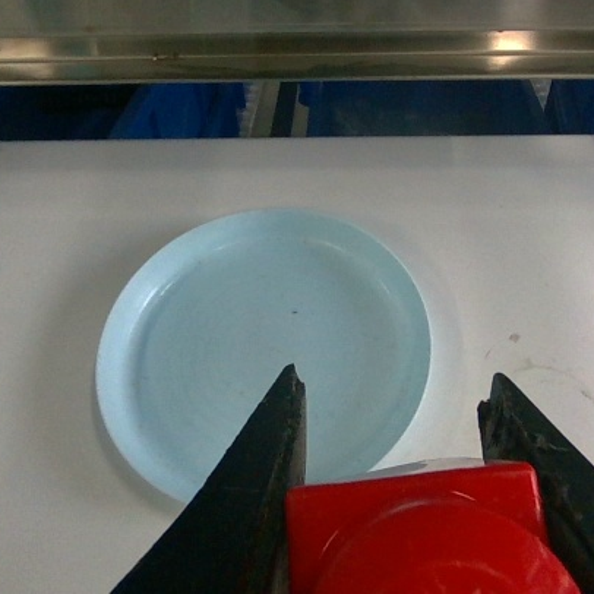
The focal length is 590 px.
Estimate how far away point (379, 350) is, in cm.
33.7
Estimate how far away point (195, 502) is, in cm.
6.8
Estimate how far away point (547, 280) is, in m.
0.372
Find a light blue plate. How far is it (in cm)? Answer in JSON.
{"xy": [256, 332], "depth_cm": 34.7}
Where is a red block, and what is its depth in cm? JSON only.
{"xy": [426, 536], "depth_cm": 6.3}
